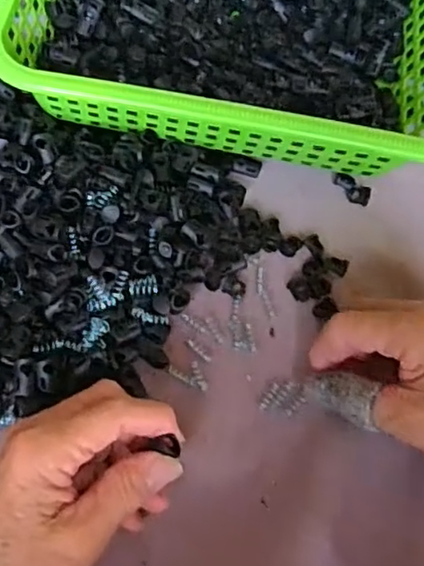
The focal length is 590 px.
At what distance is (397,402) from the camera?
31.1cm

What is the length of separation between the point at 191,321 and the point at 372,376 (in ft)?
0.337

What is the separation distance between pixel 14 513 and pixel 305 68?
335 mm

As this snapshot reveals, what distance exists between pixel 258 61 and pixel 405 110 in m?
0.106

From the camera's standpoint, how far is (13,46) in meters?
0.342

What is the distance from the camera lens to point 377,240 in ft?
1.337

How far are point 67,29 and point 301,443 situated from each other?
29.8cm

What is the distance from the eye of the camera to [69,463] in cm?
26.6

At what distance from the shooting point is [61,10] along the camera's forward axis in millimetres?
379

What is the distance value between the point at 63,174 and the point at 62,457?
0.538ft

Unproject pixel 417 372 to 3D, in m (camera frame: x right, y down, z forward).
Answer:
(0.093, 0.039, 0.304)

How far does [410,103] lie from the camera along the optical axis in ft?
1.355

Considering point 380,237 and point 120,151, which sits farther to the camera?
point 380,237

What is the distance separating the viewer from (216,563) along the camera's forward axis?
0.317m

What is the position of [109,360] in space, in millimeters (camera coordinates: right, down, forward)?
(-59, 42, 335)

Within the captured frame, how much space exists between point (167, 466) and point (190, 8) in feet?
1.043

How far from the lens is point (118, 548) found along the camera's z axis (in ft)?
1.049

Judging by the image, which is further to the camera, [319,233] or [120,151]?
[319,233]

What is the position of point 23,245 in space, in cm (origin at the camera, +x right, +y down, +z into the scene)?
(-11.1, -2.2, 33.4)

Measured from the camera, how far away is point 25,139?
1.177ft
